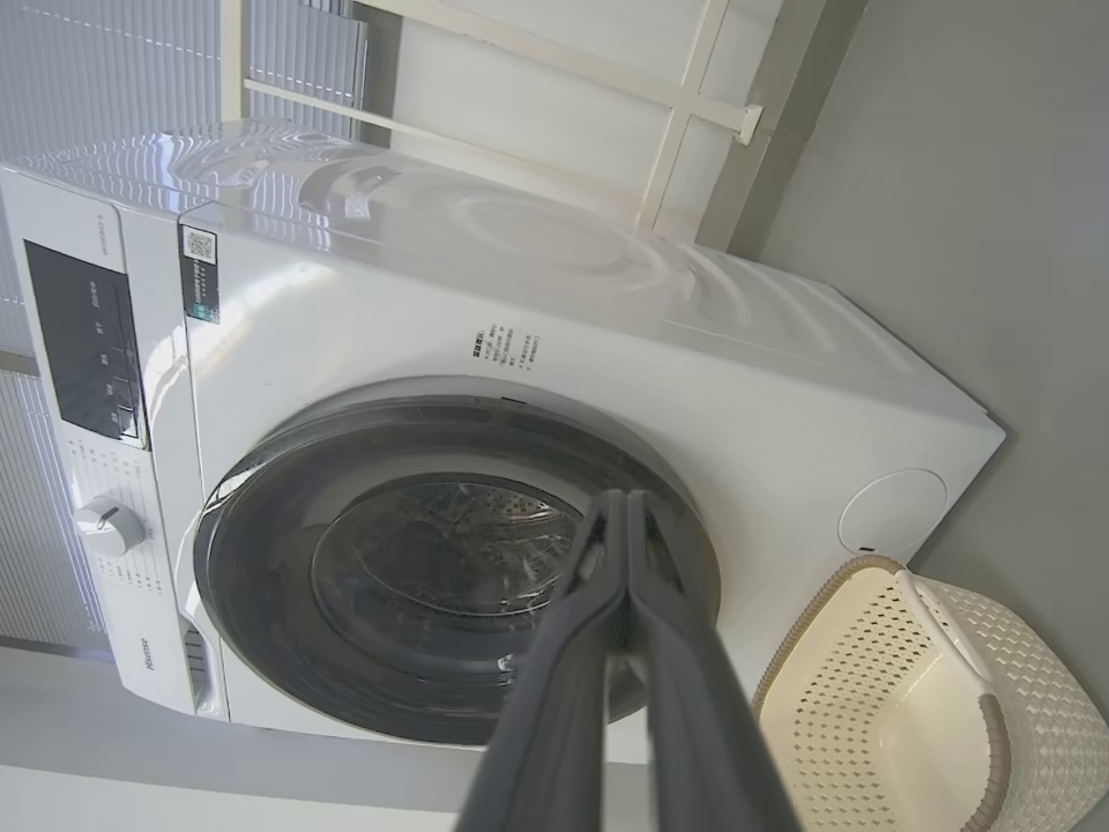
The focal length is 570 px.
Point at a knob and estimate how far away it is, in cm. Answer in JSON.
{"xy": [110, 524], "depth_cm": 46.9}
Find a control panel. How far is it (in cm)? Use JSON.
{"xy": [88, 348], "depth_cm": 40.3}
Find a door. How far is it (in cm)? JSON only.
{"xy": [261, 601], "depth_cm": 48.6}
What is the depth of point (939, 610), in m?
0.400
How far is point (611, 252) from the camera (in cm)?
58.4
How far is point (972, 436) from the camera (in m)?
0.483
